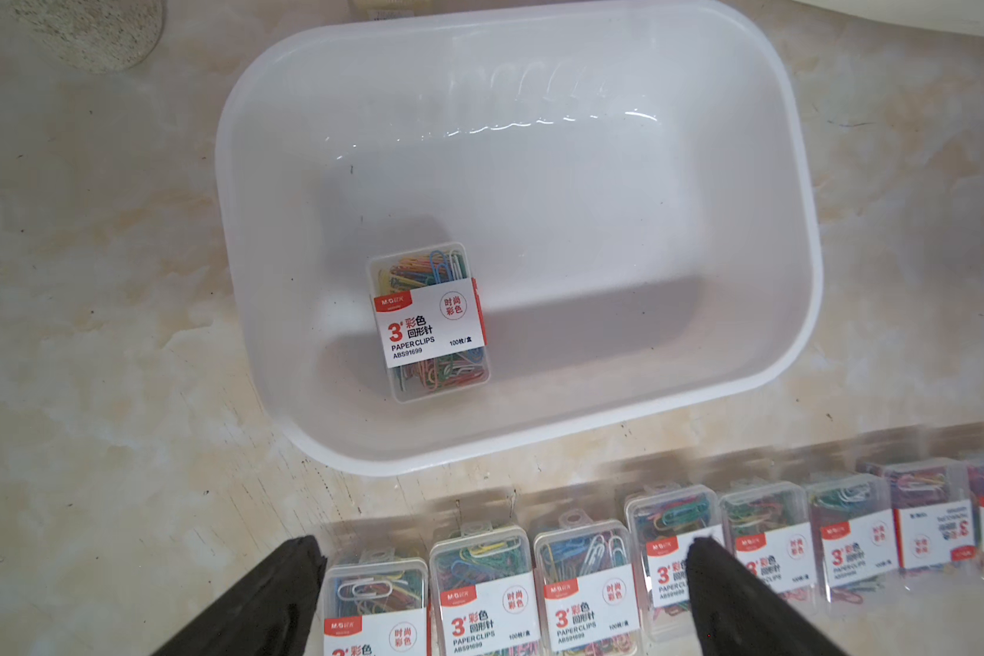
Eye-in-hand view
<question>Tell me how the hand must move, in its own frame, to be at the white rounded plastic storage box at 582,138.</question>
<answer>right: 5.0 centimetres / up: 8.3 centimetres / forward: 18.5 centimetres</answer>
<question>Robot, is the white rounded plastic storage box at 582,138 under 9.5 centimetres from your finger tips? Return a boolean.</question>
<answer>false</answer>
